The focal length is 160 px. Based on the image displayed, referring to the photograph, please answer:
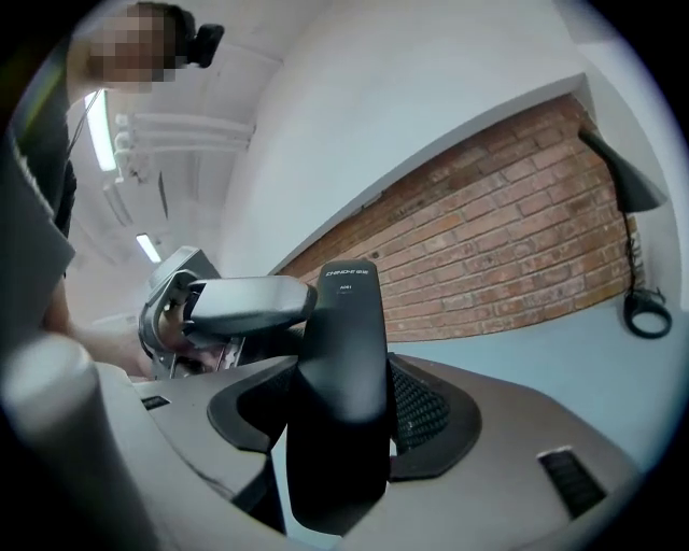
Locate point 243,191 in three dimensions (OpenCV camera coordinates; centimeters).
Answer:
(-104.6, -86.6, 141.6)

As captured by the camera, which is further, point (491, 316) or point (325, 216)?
point (325, 216)

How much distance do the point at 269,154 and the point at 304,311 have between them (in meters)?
1.394

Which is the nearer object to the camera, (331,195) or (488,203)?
(488,203)

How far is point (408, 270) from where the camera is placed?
661 mm

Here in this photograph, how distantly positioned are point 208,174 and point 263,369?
258.9 cm

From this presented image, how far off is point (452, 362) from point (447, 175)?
652 mm

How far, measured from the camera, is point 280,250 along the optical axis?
3.541ft

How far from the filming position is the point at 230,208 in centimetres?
183.5

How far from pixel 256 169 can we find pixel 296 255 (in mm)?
886

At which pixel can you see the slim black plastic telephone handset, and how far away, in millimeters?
[342,367], 94 millimeters

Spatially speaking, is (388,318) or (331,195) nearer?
(331,195)

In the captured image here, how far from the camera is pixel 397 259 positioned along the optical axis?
68.6cm

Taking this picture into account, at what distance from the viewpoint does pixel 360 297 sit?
0.116 m

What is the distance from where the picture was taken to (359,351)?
0.325 feet

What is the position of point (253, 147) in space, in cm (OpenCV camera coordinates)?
(-84.7, -117.8, 116.3)

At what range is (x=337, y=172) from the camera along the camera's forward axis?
0.633 m

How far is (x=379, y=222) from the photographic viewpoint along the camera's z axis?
708 millimetres
